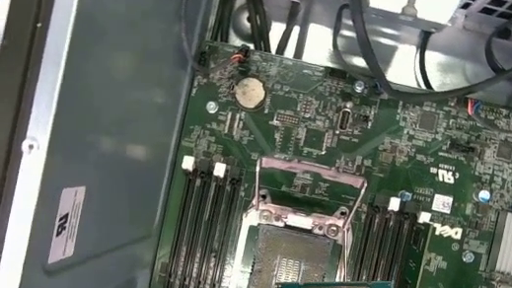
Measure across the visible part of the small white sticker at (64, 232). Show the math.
Real size: about 3.0 cm
Endpoints: (59, 259), (74, 187)
Size in pixels = sqrt((74 - 59)^2 + (259 - 187)^2) = 74 px
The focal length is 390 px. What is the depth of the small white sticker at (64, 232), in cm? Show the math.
Depth = focal length * real size / size in pixels = 390 * 3.0 / 74 = 15.8 cm
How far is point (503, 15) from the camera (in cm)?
27.2
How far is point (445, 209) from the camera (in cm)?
27.4
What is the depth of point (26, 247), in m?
0.119
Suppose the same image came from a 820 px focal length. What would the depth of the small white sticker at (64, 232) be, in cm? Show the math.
Depth = focal length * real size / size in pixels = 820 * 3.0 / 74 = 33.2 cm
